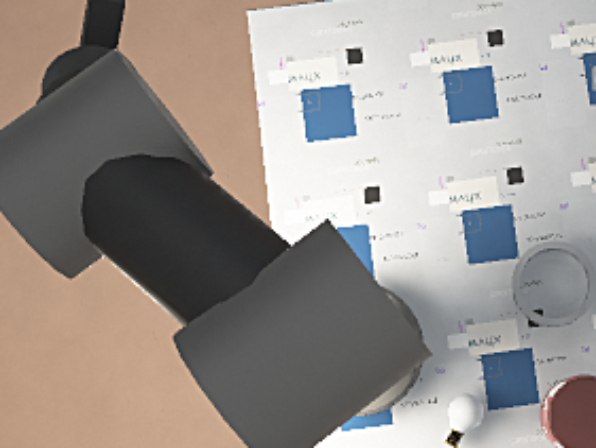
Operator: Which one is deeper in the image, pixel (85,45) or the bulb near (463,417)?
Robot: bulb near (463,417)
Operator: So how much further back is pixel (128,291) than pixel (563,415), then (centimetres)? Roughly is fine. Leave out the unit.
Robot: 83
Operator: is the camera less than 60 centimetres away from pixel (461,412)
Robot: No.
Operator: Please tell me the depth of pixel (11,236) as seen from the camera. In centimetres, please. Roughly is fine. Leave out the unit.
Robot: 214
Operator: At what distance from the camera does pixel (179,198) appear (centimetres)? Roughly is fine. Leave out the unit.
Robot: 84
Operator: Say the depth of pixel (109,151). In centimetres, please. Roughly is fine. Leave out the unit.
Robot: 86
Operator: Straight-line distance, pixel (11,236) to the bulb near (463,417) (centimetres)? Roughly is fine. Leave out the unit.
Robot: 101
